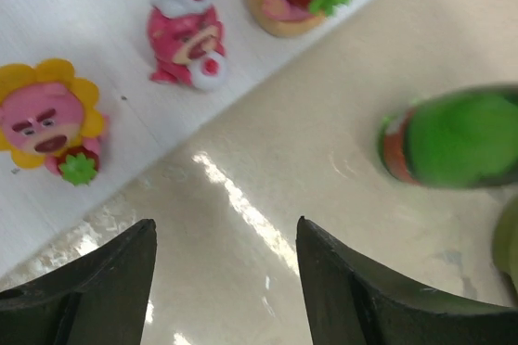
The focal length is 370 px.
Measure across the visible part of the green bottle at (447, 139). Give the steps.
Actual span ~ 6.1 cm
Edge pixels: (447, 94), (447, 186)
Apparent span = 186 - 94 = 92 px
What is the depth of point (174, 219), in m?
0.281
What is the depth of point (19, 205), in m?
0.206
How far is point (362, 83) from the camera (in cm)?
29.5
